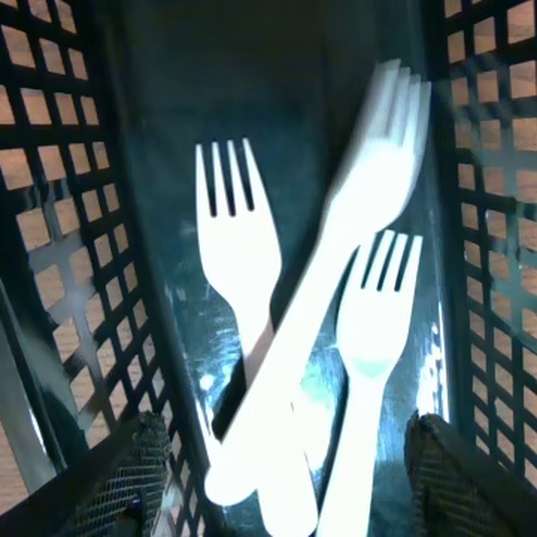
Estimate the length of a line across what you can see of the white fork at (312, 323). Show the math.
Real span ≈ 15.5 cm
Edge pixels: (244, 488), (416, 76)
Span in pixels = sqrt((416 - 244)^2 + (488 - 76)^2) = 446 px
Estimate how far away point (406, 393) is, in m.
0.188
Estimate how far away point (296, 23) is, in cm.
15.0
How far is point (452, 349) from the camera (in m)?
0.181
